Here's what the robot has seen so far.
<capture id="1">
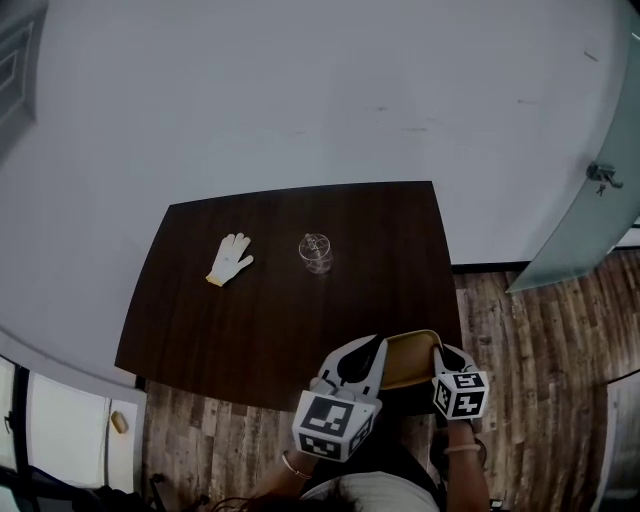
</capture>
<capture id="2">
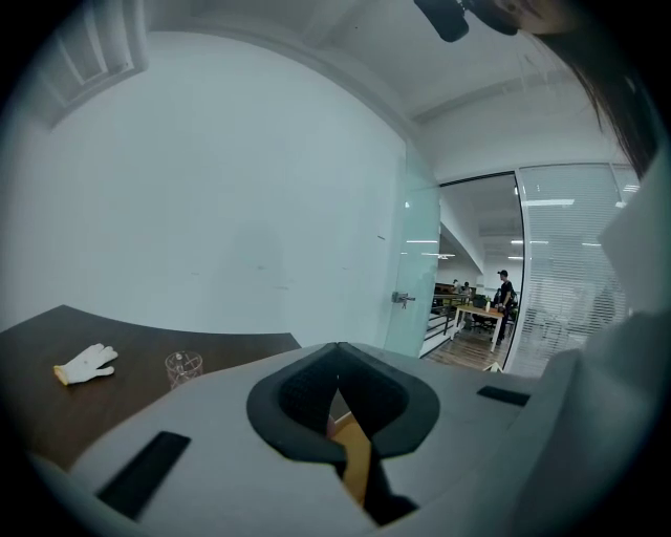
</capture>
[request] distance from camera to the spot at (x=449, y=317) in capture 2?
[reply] Approx. 3.57 m.
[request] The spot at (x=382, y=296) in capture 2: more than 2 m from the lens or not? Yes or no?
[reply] No.
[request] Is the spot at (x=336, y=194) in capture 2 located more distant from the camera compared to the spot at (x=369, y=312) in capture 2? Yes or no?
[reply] No.
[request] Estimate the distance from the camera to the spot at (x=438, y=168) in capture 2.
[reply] Approx. 1.83 m.
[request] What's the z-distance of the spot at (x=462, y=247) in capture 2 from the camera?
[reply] Approx. 3.58 m.
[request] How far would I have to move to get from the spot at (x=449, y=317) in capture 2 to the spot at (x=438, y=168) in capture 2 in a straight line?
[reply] Approx. 3.56 m.
